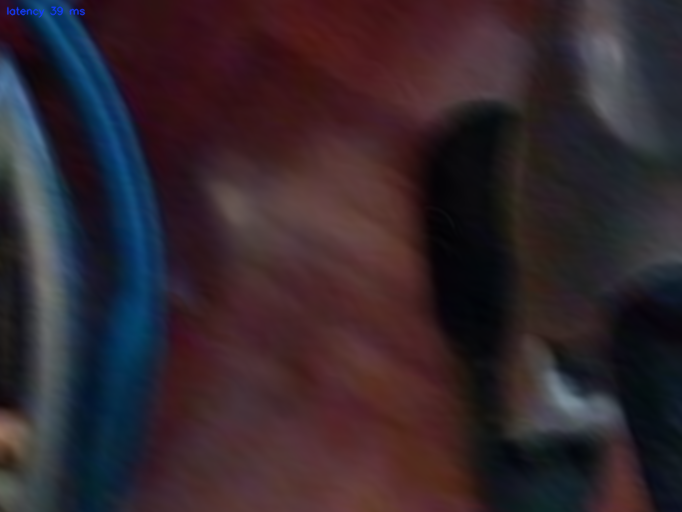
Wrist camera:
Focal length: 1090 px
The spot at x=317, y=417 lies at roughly 0.534 metres from the camera.
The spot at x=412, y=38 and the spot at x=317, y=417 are 0.194 metres apart.
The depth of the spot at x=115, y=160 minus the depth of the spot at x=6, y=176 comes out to 0.086 metres.
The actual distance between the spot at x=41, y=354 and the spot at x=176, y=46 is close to 0.320 metres.
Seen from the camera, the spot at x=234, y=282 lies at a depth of 0.537 metres.
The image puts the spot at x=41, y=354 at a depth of 0.238 metres.
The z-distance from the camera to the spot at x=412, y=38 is 0.544 metres.
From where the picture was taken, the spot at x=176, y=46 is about 0.531 metres away.
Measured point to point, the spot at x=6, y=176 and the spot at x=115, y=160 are 0.087 metres apart.
